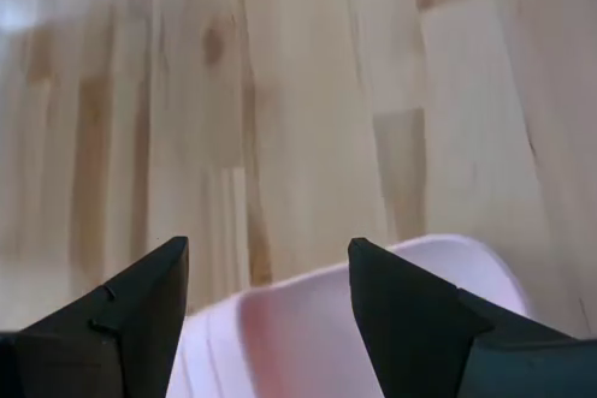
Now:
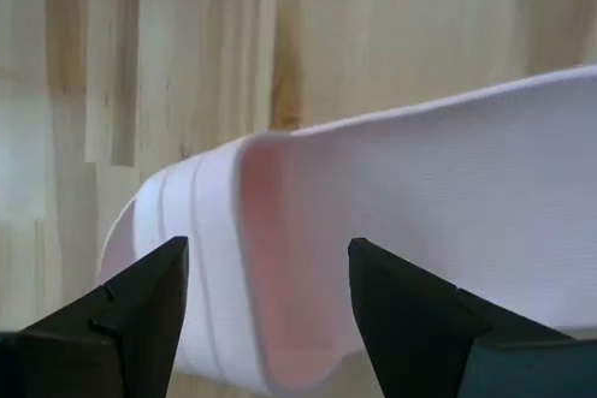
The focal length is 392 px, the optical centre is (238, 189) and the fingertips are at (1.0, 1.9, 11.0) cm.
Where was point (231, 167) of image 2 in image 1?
[236, 315]
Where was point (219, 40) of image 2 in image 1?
[209, 226]
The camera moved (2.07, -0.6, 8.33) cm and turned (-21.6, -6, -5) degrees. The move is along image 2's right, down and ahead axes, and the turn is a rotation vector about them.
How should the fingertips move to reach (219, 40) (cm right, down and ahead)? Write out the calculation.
Match in image 1: (209, 226)
Lens distortion: small
Corrected for the turn = (209, 226) rotated by (21.6, 6, 5) degrees = (254, 74)
Disparity in x = 254 - 219 = 35 px
Pixels from centre = 254 - 238 = 16 px
Depth = (focal length · move right - pixels from centre · move ahead) / disparity = (392 · 2.07 - 16 · 8.33) / 35 = (811.44 - 133.28) / 35 = 678.16 / 35 = 19.4 cm
Right of the camera = (x - centre x) · depth / focal length = (219 - 238) · 19.4 / 392 = -0.9 cm
Down from the camera = (y - centre y) · depth / focal length = (40 - 189) · 19.4 / 392 = -7.4 cm
From the fingertips = (right, down, depth) - fingertips = (-0.9, -7.4, 19.4) - (1.0, 1.9, 11.0) = (-1.9, -9.3, 8.4) cm
If I closed now, would that point be between the fingertips? no
